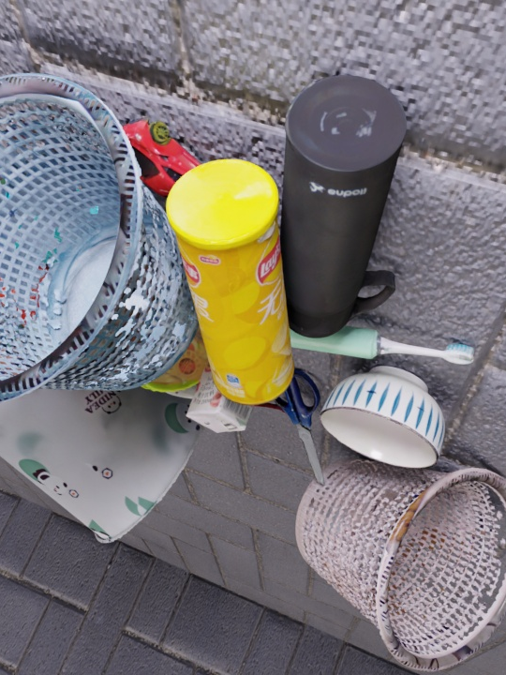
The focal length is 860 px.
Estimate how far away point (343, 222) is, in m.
0.564
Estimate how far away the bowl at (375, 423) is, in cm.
82.6
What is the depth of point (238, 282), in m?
0.591
